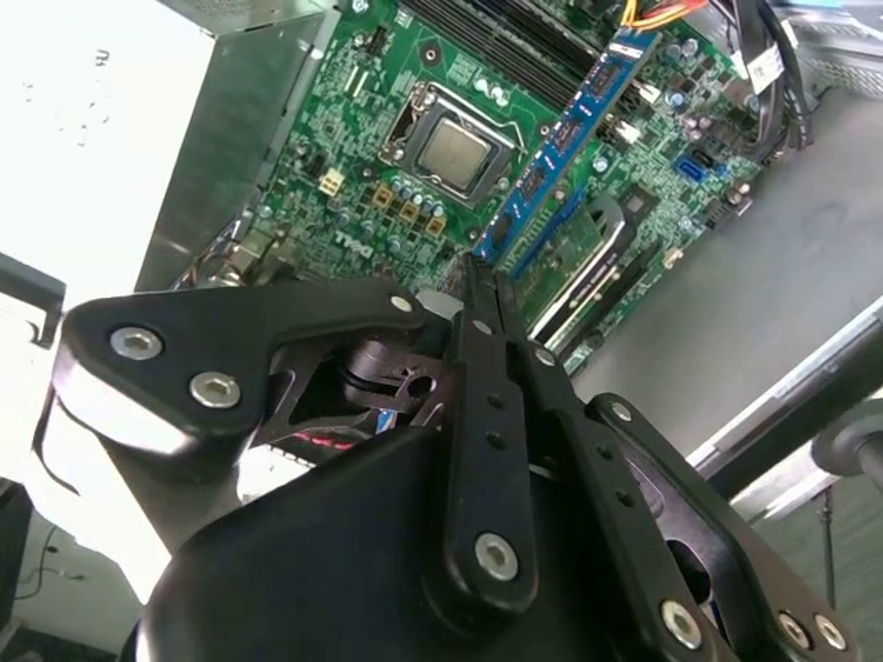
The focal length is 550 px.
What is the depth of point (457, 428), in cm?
8.6
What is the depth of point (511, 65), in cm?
29.0
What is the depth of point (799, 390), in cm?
20.7
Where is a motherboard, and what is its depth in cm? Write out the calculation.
Position in the image: (436, 99)
Edge pixels: (300, 106), (723, 223)
Size in the image = √((723 - 300)² + (223 - 106)²) = 439 px
True size ≈ 25.7 cm
Depth = focal length · true size / size in the image = 550 · 25.7 / 439 = 32.2 cm
